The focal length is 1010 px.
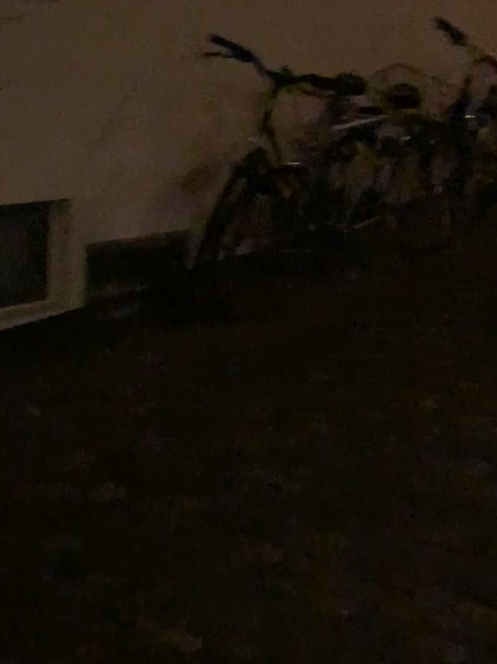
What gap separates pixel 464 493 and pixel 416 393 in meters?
0.76

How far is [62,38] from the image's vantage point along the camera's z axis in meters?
3.69

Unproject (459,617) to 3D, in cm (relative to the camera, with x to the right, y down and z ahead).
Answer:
(50, 67, 234)

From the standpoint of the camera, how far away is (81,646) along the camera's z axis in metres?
2.23

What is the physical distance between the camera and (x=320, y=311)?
14.8 feet

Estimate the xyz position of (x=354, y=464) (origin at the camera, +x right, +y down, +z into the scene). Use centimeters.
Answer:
(33, 41, 310)

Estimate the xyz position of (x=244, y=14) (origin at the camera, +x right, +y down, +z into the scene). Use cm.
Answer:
(-2, -136, 446)

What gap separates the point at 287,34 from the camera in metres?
4.68

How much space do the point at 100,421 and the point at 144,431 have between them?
157 millimetres

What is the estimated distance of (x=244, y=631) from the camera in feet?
7.50

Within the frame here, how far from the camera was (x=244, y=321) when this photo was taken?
4347 millimetres

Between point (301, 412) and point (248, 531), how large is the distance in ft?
2.71

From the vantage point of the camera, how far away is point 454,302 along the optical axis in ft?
15.4

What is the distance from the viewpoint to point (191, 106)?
4376 mm

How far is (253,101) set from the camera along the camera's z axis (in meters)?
4.67
